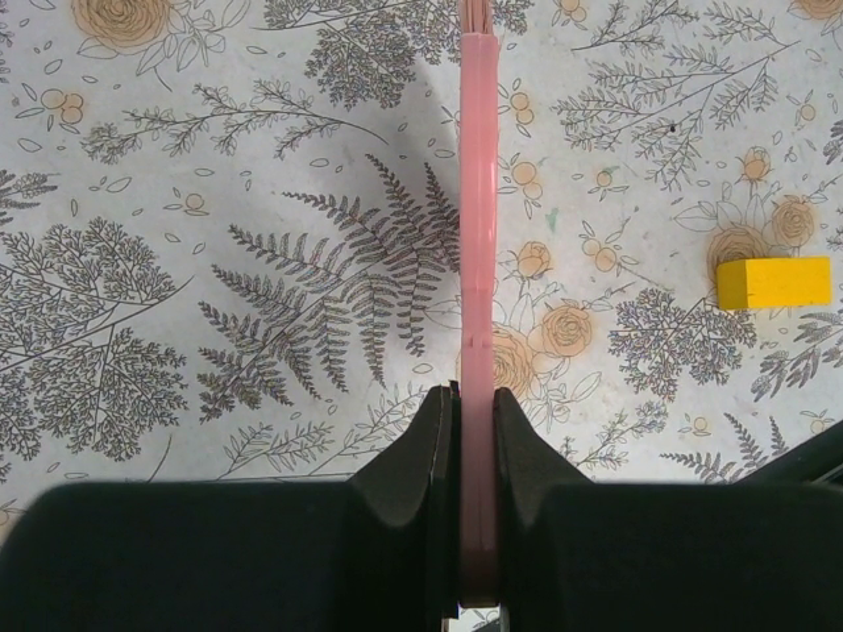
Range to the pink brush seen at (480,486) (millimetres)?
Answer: Estimated at 113 mm.
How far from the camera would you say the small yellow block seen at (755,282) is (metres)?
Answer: Looks like 0.284 m.
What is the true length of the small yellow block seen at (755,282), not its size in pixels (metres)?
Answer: Probably 0.056 m.
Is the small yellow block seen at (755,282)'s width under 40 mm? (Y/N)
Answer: Y.
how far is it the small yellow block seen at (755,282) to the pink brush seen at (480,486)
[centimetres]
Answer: approx 22.5 cm
